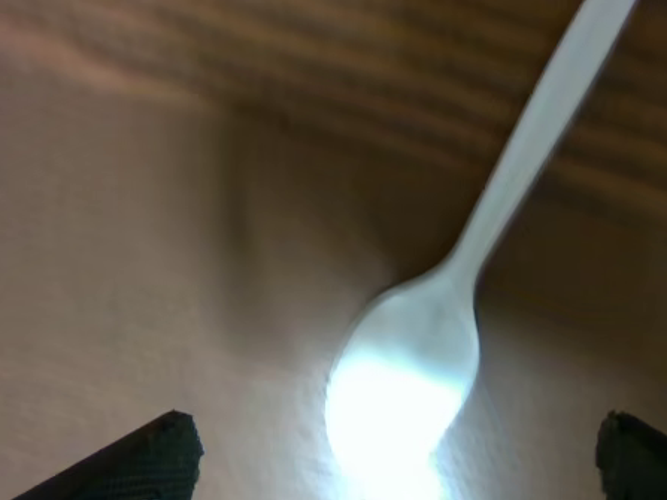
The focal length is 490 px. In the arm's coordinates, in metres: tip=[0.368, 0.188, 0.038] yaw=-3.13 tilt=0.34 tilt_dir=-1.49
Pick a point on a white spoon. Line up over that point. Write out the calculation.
White spoon: at (408, 364)
Going straight down, the gripper lands at: (393, 364)
Offset right in the image ≈ 0.004 m
Offset up in the image ≈ 0.000 m
Image right, in the arm's axes = (cos(yaw), sin(yaw)) = (cos(-3.13), sin(-3.13)) = (-1.000, -0.012)
Image up, in the arm's axes = (-sin(yaw), cos(yaw)) = (0.012, -1.000)
Move = offset right × image right + offset up × image up = 0.004 × (-1.000, -0.012) + 0.000 × (0.012, -1.000) = (-0.004, 0.000) m
New position = tip + move = (0.368, 0.188) + (-0.004, 0.000) = (0.364, 0.188) m
Distance to move = √((-0.004)² + 0.000²) = 0.004 m
Lined up already (within 0.02 m)? 0.004 < 0.02, so yes
